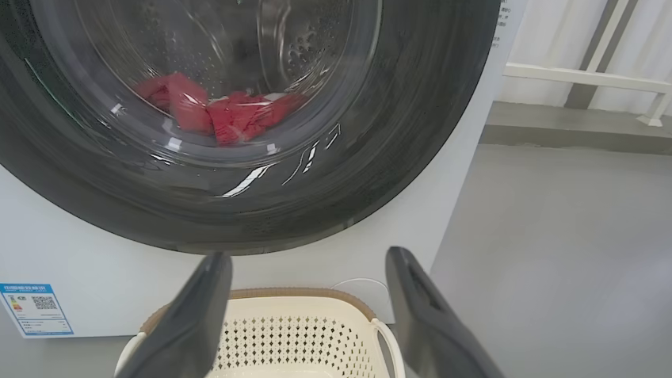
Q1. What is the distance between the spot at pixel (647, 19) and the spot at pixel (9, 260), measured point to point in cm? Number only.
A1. 178.1

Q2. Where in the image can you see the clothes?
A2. (219, 114)

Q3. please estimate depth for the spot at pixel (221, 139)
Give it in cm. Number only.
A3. 43.6

